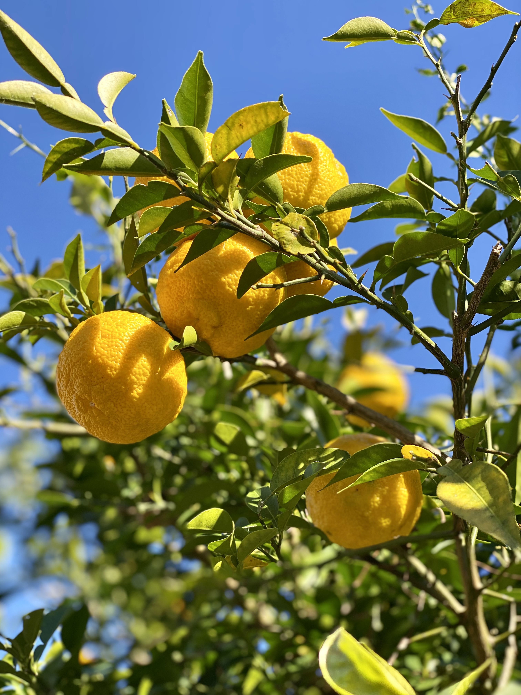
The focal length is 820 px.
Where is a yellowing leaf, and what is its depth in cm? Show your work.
Position in the image: (245, 126)
Edge pixels: (212, 149), (279, 104)
Size in the image = √((279 − 212)² + (149 − 104)²) = 81 px
Physical size ≈ 4.1 cm
Depth = focal length × physical size ÷ size in the image = 820 × 4.1 ÷ 81 = 41.5 cm
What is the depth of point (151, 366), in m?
0.48
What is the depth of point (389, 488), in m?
0.51
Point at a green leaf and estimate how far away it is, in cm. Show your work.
Position in the image: (302, 308)
Edge pixels: (248, 336), (364, 300)
Size in the image = √((364 − 248)² + (336 − 300)²) = 121 px
Physical size ≈ 6.9 cm
Depth = focal length × physical size ÷ size in the image = 820 × 6.9 ÷ 121 = 46.8 cm
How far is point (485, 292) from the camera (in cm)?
45.1
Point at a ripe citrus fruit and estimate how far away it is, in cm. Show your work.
Position in the image: (121, 377)
Edge pixels: (80, 324), (160, 428)
Size in the image = √((160 − 80)² + (428 − 324)²) = 131 px
Physical size ≈ 7.7 cm
Depth = focal length × physical size ÷ size in the image = 820 × 7.7 ÷ 131 = 48.2 cm
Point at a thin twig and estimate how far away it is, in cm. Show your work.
Position in the image: (433, 192)
Edge pixels: (408, 174), (457, 208)
Size in the image = √((457 − 408)² + (208 − 174)²) = 60 px
Physical size ≈ 3.7 cm
Depth = focal length × physical size ÷ size in the image = 820 × 3.7 ÷ 60 = 50.6 cm
